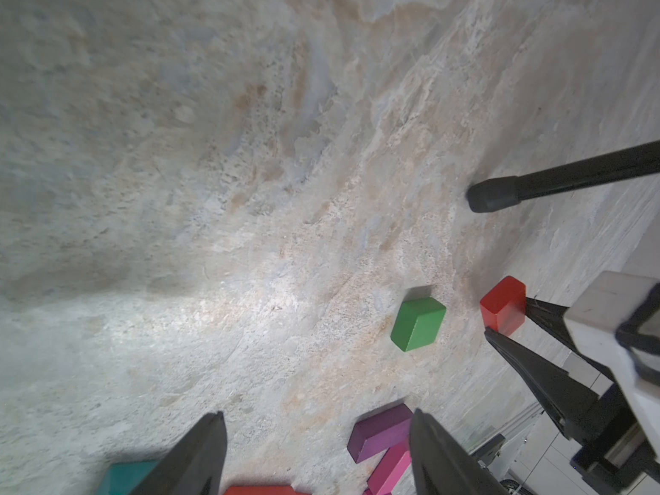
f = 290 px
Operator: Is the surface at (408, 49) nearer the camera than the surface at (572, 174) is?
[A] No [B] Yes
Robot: B
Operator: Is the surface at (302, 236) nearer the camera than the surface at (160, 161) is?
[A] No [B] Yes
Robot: A
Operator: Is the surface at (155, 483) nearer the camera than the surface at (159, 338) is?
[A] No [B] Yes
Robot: B
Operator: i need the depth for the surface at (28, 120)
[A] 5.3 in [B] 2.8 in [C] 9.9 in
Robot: B
